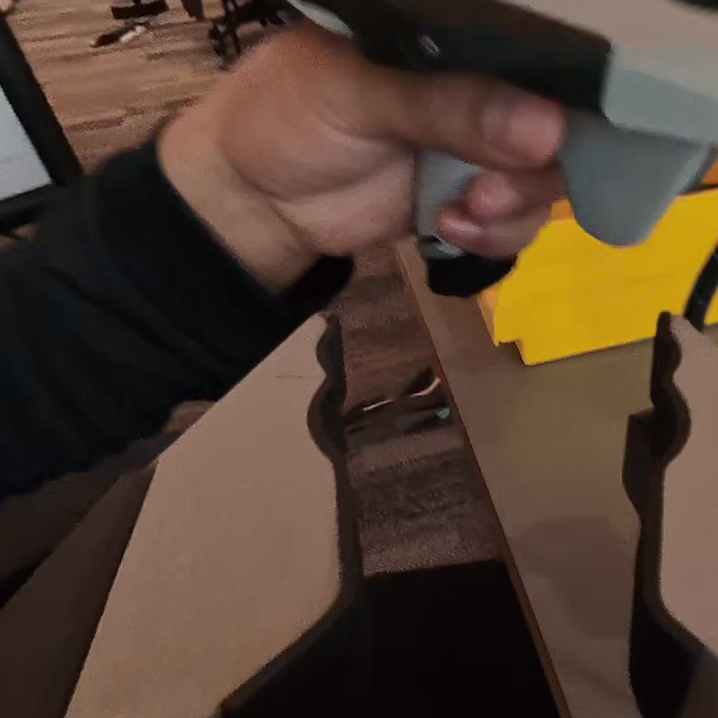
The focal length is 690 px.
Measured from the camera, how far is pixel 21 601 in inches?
3.19

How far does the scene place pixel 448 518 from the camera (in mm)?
1273

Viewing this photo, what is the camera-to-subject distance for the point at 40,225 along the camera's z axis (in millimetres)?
281

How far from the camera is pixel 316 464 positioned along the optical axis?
0.095 meters

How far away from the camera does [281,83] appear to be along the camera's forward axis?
19.6cm

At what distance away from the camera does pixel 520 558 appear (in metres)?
0.311

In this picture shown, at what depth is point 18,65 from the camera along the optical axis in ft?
1.966

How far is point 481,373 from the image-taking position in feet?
1.383
